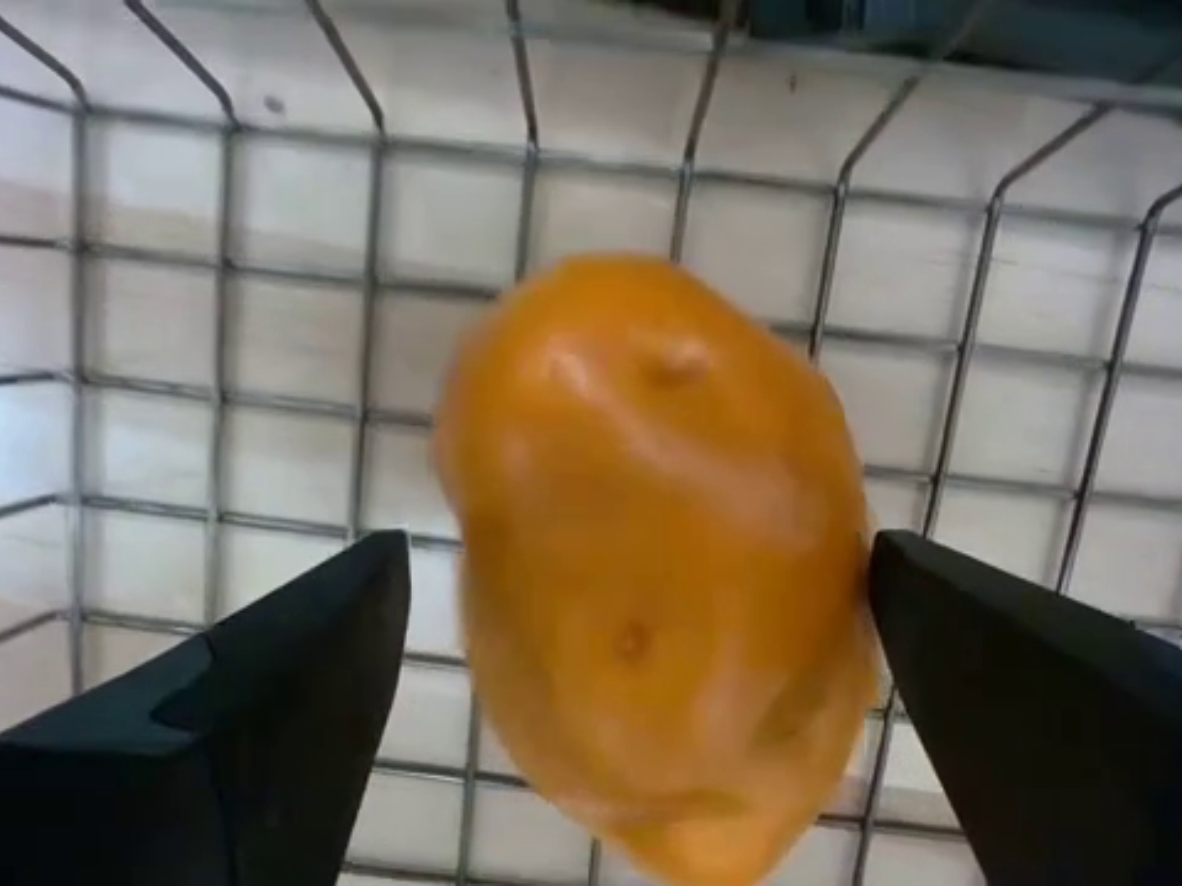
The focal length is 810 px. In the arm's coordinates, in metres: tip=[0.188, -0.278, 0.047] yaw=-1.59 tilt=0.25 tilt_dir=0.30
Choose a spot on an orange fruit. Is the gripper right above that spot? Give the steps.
Orange fruit: at (648, 554)
Going straight down, the gripper lands at: (664, 574)
Error right in the picture: about -0.002 m
Error up in the picture: about 0.004 m
Picture right, in the arm's axes = (cos(yaw), sin(yaw)) = (cos(-1.59), sin(-1.59)) = (-0.019, -1.000)
Picture up, in the arm's axes = (-sin(yaw), cos(yaw)) = (1.000, -0.019)
Move = error right * picture right + error up * picture up = -0.002 * (-0.019, -1.000) + 0.004 * (1.000, -0.019) = (0.004, 0.002) m
Target = tip + move = (0.188, -0.278) + (0.004, 0.002) = (0.192, -0.276) m
Length of the move = sqrt(0.004^2 + 0.002^2) = 0.004 m
Lined up (within 0.02 m)? 0.004 < 0.02, so yes
